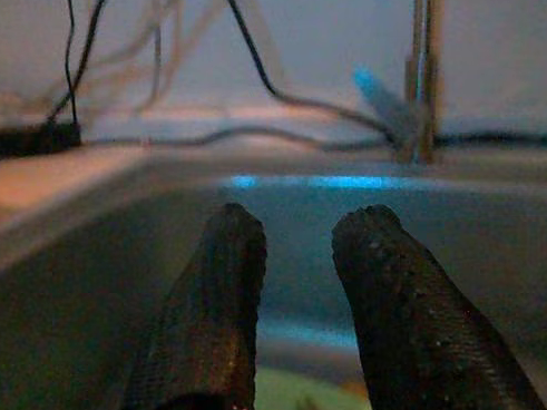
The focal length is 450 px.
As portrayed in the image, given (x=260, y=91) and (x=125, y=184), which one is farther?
(x=260, y=91)

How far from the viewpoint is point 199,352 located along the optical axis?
5.9cm

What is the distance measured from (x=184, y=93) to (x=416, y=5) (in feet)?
0.854

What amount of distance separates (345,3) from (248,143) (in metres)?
0.165

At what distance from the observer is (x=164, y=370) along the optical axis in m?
0.058

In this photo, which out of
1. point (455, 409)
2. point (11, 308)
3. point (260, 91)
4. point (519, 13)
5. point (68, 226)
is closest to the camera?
point (455, 409)

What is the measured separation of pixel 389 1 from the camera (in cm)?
38.8

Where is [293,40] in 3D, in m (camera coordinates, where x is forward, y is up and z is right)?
(0.429, 0.160, 0.020)

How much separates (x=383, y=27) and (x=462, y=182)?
158 millimetres

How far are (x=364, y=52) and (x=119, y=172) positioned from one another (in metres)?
0.257

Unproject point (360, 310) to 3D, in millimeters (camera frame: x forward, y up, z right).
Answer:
(83, -20, 16)

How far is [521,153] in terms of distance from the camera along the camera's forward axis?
372 millimetres

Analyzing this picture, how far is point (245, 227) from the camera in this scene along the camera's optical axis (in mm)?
89

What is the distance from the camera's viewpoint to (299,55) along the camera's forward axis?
43.2 cm

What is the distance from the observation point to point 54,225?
32.0cm

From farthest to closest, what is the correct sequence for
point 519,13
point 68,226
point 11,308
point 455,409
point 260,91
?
point 260,91
point 519,13
point 68,226
point 11,308
point 455,409

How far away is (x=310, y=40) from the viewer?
42.3 centimetres

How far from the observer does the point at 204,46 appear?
465mm

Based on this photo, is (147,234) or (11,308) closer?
(11,308)

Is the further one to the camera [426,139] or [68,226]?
[426,139]

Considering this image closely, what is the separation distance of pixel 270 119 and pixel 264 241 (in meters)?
0.382

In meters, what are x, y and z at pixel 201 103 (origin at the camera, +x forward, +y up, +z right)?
(0.493, 0.114, -0.081)
